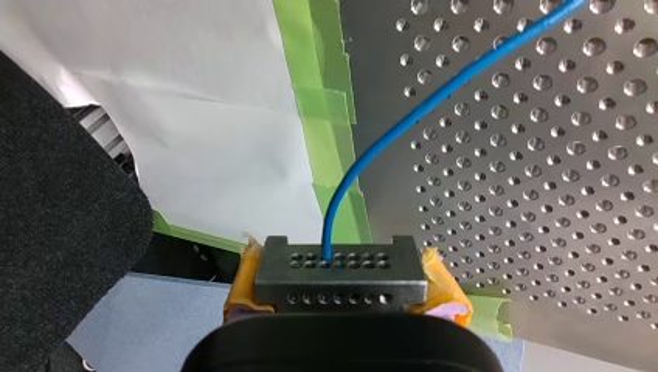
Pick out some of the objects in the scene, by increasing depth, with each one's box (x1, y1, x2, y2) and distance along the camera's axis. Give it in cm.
perforated metal plate: [341, 0, 658, 346]; 28.1 cm
green masking tape: [273, 0, 371, 243]; 28.4 cm
white paper sheet: [0, 0, 321, 242]; 37.1 cm
white paper sheet: [0, 0, 96, 107]; 44.6 cm
dark grey fabric: [0, 53, 152, 372]; 49.5 cm
green masking tape: [154, 211, 245, 253]; 58.3 cm

